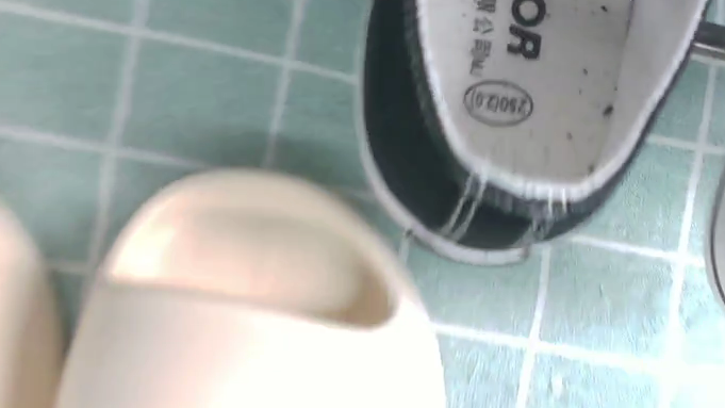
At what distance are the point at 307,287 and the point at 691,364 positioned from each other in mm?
135

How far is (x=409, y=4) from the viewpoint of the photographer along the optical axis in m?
0.188

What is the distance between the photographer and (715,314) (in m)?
0.322

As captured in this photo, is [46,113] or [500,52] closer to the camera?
[500,52]

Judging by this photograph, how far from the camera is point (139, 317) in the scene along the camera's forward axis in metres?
0.266

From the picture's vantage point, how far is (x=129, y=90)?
32.7 cm

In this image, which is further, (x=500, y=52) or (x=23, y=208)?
(x=23, y=208)

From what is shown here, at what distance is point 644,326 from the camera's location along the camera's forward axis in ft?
1.055

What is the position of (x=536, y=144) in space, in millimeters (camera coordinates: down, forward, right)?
(-13, 211, 38)

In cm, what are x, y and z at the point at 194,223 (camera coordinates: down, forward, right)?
(0.6, 29.9, -5.0)

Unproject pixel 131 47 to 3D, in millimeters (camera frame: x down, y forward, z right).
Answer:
(-51, 328, -75)

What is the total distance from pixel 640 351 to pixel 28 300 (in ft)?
0.635

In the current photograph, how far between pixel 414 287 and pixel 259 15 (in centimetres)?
10.5

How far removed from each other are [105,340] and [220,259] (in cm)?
4.4

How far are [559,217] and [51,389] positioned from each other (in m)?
0.179

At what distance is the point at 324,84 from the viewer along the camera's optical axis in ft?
1.072

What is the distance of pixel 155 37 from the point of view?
328 millimetres

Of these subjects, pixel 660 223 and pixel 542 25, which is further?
pixel 660 223

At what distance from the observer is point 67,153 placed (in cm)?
32.6

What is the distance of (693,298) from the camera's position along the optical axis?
0.322 meters

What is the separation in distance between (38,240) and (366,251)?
106mm
